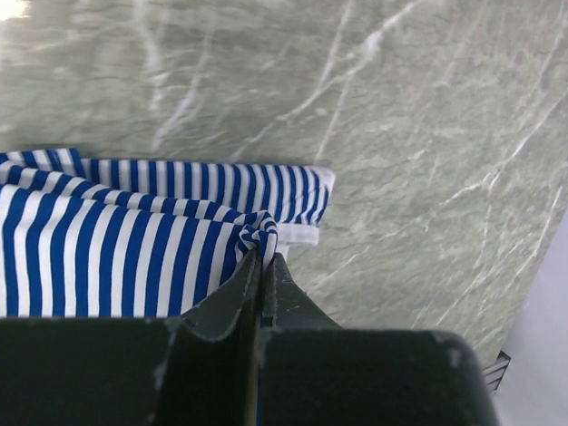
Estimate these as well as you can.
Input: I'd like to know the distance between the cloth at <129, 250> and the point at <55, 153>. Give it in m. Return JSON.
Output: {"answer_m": 0.065}
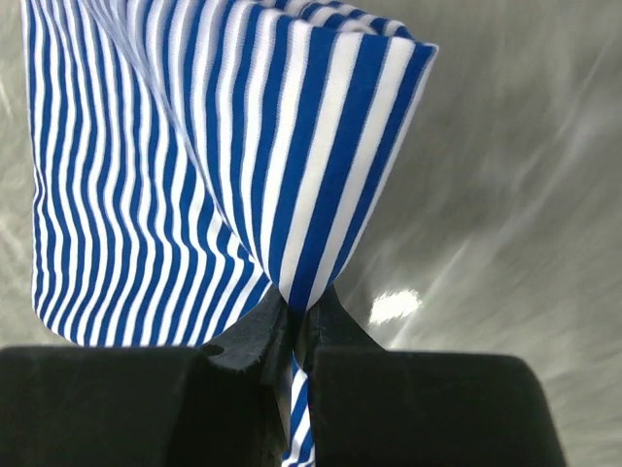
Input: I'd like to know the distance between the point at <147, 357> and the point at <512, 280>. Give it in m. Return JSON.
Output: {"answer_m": 0.165}
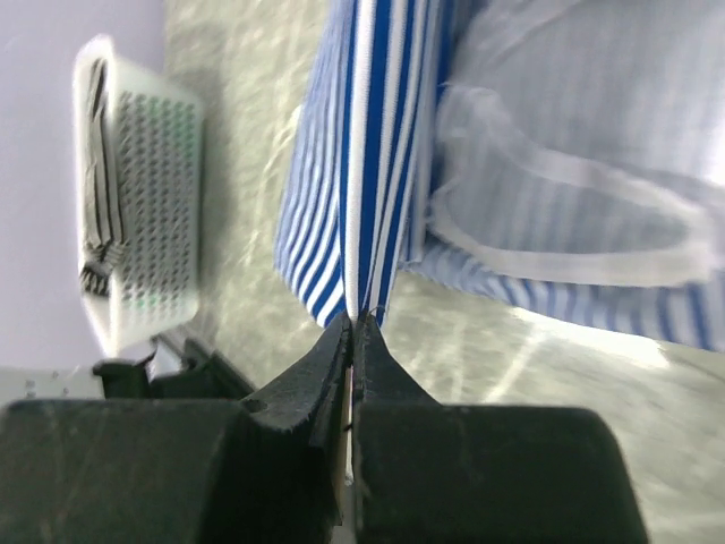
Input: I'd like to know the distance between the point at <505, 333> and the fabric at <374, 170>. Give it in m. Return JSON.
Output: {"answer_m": 0.123}
